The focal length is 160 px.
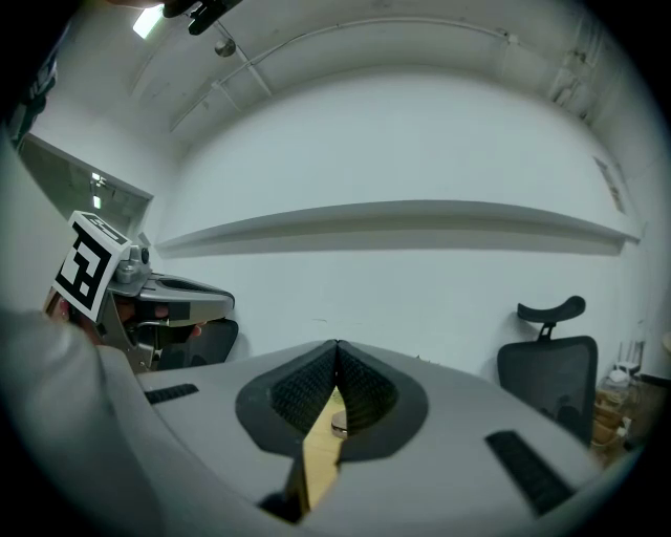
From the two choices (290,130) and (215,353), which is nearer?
(215,353)

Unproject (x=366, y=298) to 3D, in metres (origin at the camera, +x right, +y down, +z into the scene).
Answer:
(0.123, 0.138, 0.681)

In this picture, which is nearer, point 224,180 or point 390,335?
point 390,335

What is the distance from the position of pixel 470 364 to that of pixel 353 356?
799 mm

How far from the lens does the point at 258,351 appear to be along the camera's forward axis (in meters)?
0.778

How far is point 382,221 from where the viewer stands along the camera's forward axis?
71.5cm

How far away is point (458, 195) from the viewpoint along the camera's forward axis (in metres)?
0.494

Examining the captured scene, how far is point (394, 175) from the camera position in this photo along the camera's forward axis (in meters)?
0.576

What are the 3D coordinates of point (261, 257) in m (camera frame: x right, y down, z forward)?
(-0.442, -0.055, 0.864)

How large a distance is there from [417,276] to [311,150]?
814 mm

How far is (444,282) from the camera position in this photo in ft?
1.983

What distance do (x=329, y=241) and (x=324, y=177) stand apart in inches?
11.79

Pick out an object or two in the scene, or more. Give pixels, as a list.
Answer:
- case [338,425]

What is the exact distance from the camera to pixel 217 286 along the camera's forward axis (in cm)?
93.7

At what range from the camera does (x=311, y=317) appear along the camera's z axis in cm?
73.1

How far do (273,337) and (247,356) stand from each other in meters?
0.244

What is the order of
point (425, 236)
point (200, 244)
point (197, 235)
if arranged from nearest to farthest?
point (425, 236) → point (197, 235) → point (200, 244)

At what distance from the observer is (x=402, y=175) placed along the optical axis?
1.866ft
